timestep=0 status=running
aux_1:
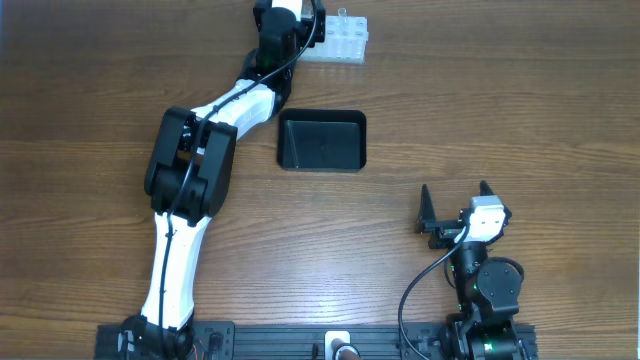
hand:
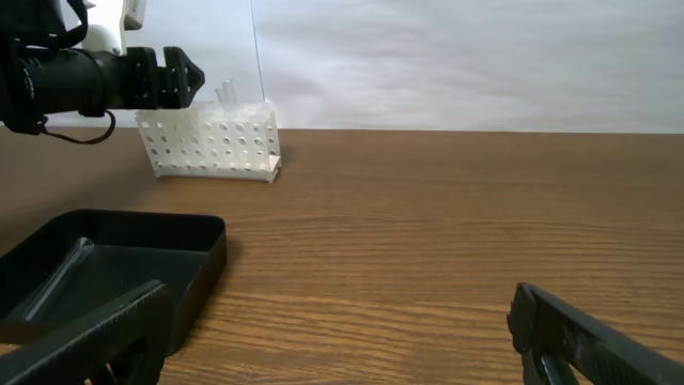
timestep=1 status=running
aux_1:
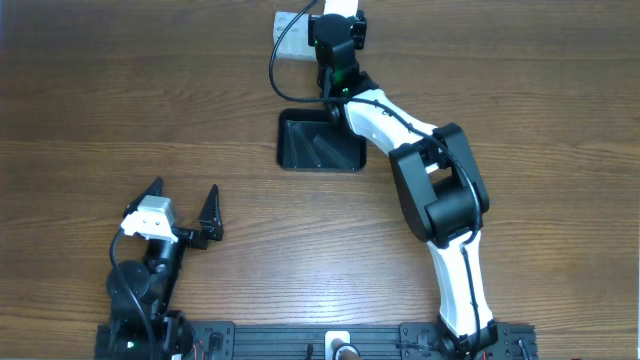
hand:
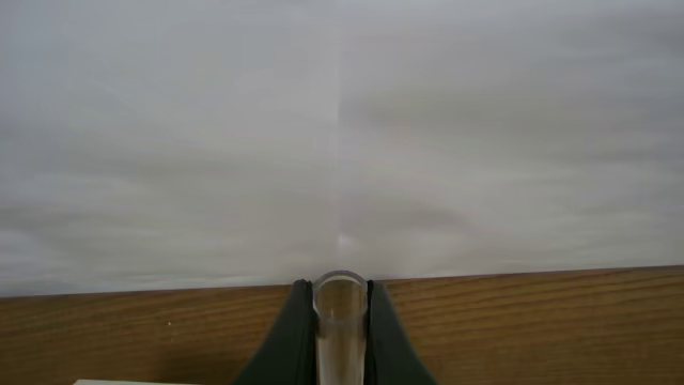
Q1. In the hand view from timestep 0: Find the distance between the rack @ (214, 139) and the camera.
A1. About 460 mm.

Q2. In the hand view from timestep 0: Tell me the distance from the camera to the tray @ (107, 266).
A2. About 350 mm.

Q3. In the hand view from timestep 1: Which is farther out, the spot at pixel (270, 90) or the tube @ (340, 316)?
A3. The spot at pixel (270, 90).

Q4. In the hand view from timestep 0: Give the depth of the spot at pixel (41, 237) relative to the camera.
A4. About 334 mm.

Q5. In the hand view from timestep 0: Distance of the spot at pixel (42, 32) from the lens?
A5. About 290 mm.

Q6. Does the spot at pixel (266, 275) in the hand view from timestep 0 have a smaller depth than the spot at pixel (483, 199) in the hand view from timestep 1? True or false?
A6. False.

